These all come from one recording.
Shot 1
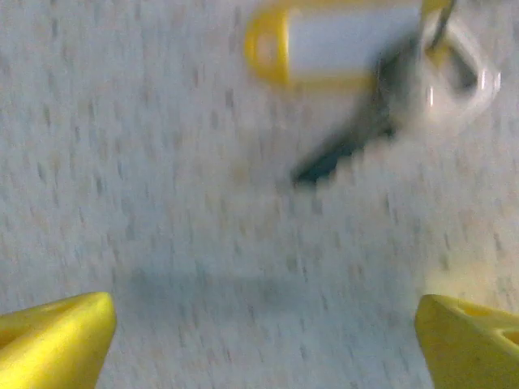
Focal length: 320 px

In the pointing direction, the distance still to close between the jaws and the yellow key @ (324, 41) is 1.9cm.
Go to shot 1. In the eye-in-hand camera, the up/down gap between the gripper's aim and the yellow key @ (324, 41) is 7.1cm up.
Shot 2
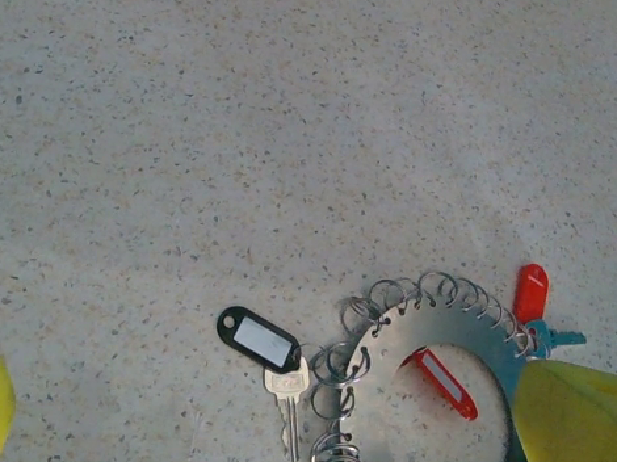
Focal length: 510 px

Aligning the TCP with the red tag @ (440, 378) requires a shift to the right.
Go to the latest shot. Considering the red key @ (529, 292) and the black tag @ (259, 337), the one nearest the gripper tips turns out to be the black tag.
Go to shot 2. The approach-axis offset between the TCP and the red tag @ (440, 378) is 14.3cm.
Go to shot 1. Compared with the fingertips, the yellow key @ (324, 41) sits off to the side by 1.4cm to the right.
